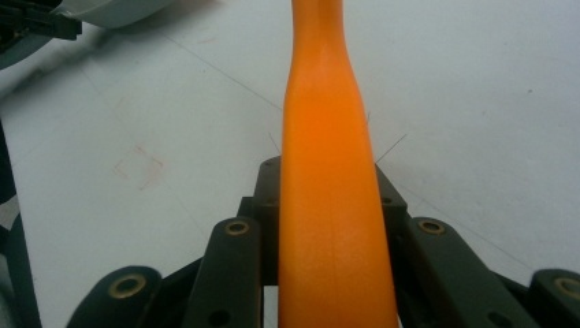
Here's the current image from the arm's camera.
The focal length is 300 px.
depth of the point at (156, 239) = 18.5cm
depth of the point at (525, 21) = 17.9cm
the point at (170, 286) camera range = 6.4cm
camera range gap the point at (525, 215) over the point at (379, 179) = 3.5cm
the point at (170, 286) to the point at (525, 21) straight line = 23.4cm
